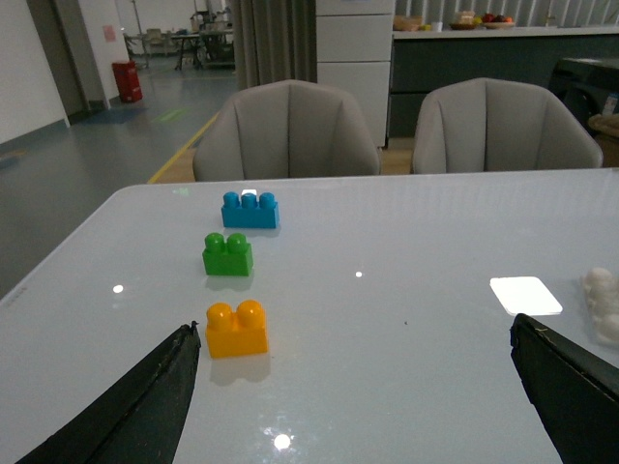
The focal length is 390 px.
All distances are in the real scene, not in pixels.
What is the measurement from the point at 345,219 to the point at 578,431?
24.72 inches

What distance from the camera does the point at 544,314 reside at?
0.462 metres

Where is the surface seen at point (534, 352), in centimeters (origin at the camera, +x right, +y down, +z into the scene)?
(5.2, 2.6, 8.8)

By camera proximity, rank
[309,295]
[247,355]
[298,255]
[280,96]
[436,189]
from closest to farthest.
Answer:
[247,355] → [309,295] → [298,255] → [436,189] → [280,96]

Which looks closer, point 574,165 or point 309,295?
point 309,295

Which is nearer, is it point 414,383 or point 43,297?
point 414,383

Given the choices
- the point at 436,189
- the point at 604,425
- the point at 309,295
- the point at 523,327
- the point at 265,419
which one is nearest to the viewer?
the point at 604,425

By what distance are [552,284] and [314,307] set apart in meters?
0.320

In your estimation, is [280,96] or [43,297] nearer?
[43,297]

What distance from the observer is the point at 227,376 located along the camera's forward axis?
39.9 cm

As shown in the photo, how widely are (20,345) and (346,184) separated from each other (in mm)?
629

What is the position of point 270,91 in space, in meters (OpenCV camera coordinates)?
(-0.103, -0.384, 1.010)

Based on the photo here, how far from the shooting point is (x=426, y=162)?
1.005 m

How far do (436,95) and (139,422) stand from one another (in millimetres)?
1148

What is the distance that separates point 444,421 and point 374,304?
0.559ft

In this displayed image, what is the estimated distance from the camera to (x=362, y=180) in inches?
34.18

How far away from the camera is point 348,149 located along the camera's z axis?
101.9cm

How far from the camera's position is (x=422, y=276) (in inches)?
21.36

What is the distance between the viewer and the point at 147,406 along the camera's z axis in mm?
73

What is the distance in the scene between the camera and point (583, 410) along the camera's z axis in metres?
0.075

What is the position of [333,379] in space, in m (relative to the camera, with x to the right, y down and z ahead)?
(0.024, 0.145, 0.394)

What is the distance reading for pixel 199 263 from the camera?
1.924ft

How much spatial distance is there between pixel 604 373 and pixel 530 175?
93.0 cm
